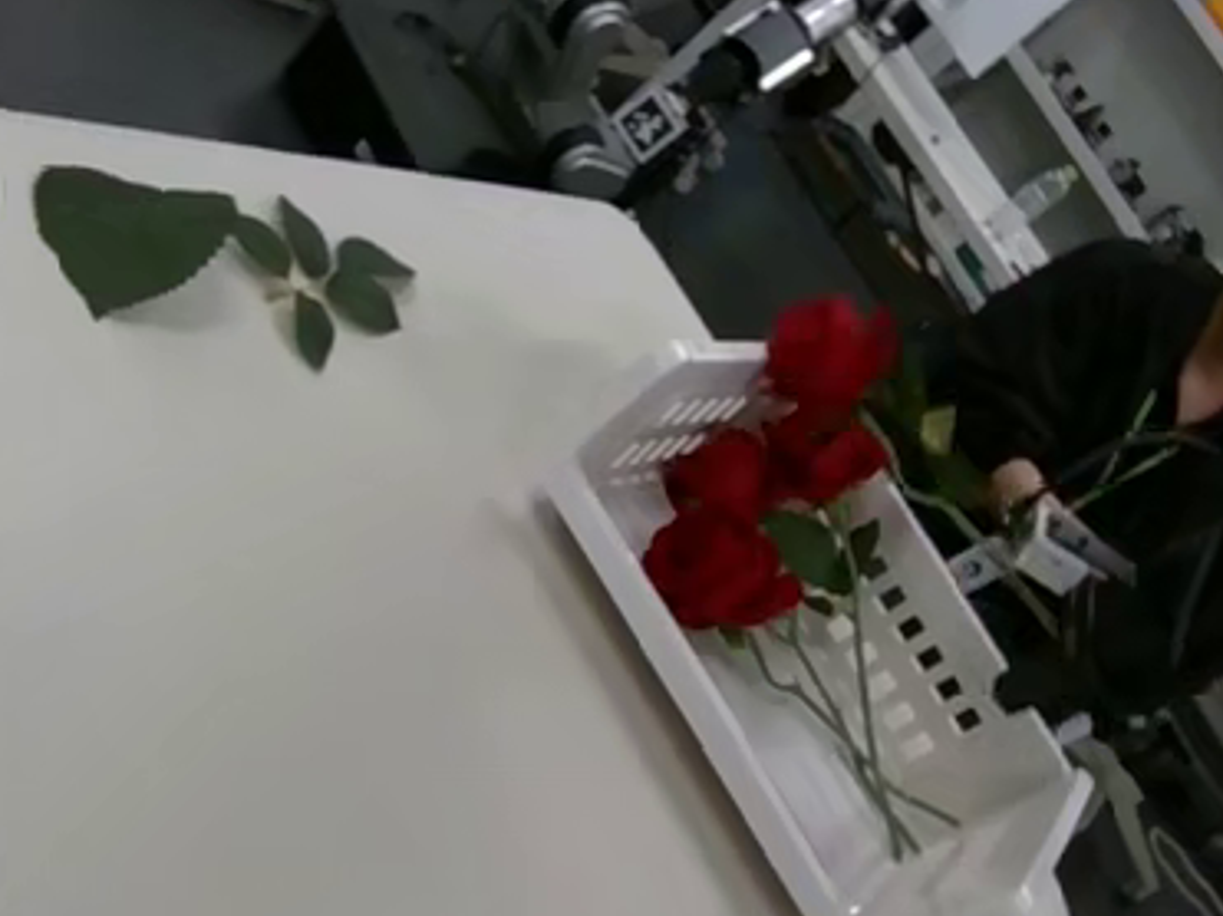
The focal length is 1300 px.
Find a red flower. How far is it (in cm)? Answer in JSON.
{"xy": [693, 565], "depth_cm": 75.4}
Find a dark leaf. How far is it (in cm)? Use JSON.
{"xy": [110, 242], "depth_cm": 56.7}
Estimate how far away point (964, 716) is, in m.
0.909
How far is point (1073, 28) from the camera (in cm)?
520.4
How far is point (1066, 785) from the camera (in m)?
0.846
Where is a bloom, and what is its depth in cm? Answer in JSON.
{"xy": [733, 469], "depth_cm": 82.7}
